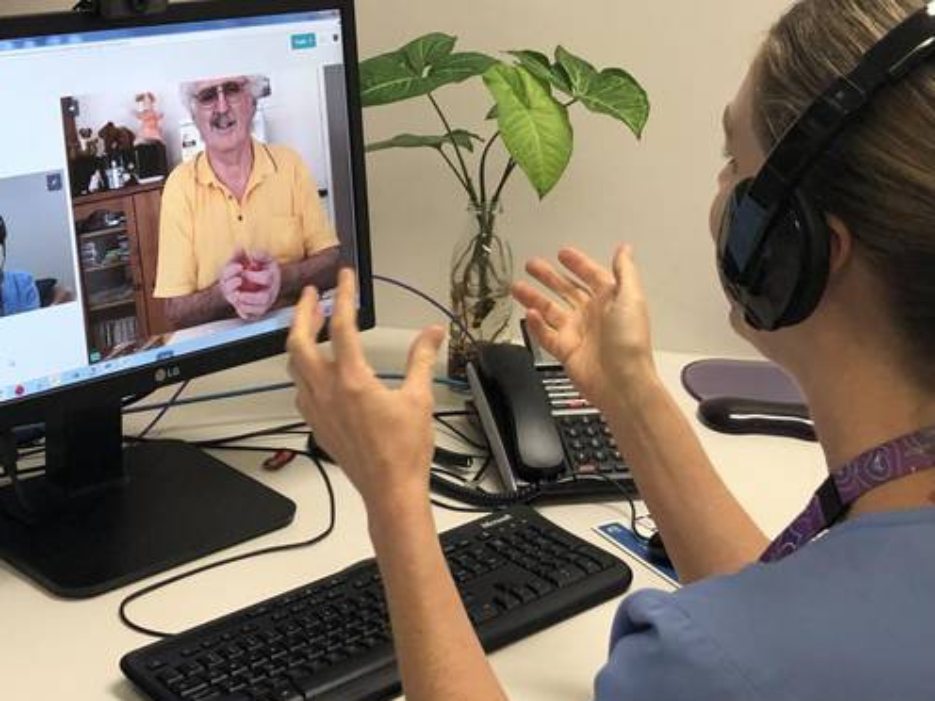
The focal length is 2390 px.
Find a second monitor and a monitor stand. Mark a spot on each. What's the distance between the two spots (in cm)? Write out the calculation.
Second monitor: pixel (100, 251), depth ≈ 172.7 cm
Monitor stand: pixel (117, 507), depth ≈ 180.4 cm
Gap across the image ≈ 19.2 cm
Depth gap = 180.4 − 172.7 = 7.7 cm
Distance = √(gap across the image² + depth gap²) = √(19.2² + 7.7²) = 20.7 cm
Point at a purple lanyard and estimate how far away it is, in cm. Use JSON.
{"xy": [869, 479], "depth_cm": 138.7}
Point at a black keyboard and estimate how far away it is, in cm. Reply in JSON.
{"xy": [351, 634], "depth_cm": 160.6}
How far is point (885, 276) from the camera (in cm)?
137.5
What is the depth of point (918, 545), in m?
1.321
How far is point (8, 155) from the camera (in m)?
1.664
